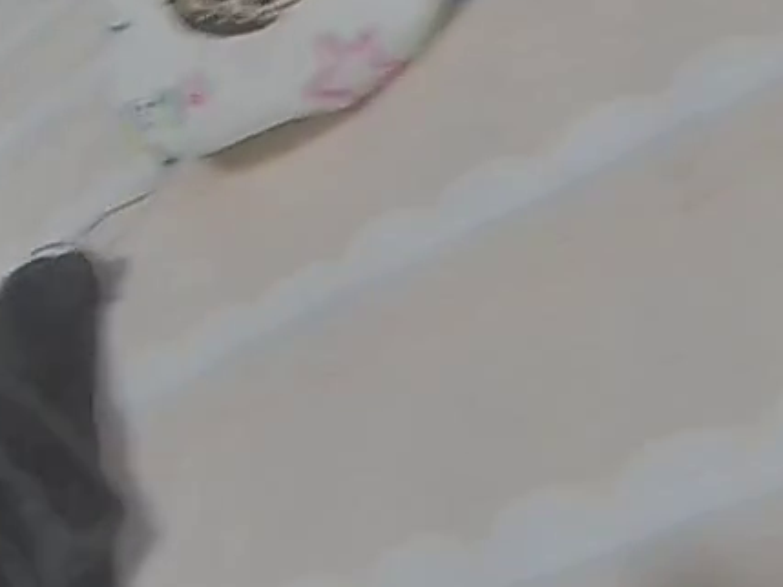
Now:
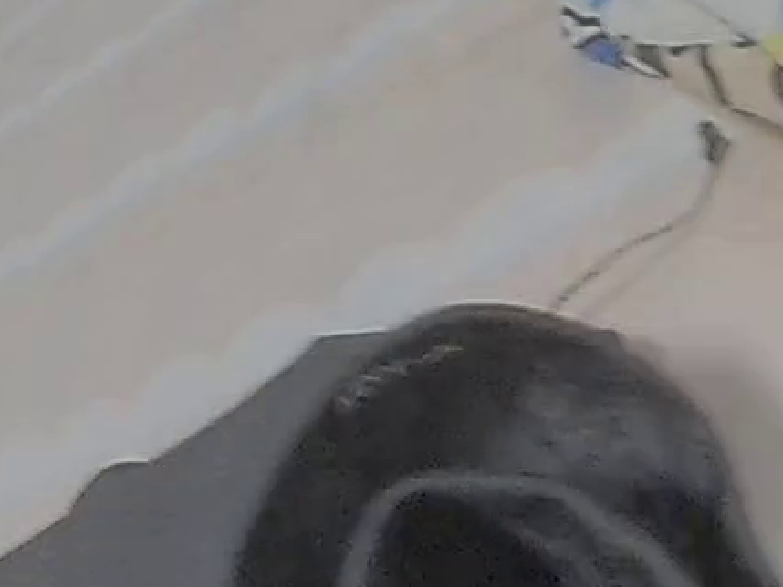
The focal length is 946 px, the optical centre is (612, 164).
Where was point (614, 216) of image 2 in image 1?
[133, 194]
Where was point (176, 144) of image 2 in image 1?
out of view
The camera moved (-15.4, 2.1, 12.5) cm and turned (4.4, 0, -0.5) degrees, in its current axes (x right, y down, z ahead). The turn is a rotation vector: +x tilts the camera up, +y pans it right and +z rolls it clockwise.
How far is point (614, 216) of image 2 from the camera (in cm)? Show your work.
Match in image 1: (133, 194)
Lens distortion: too large to triangulate
Depth ≈ 15.6 cm
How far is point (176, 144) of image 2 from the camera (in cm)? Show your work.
Match in image 1: out of view, so can't triangulate
Depth ≈ 24.1 cm
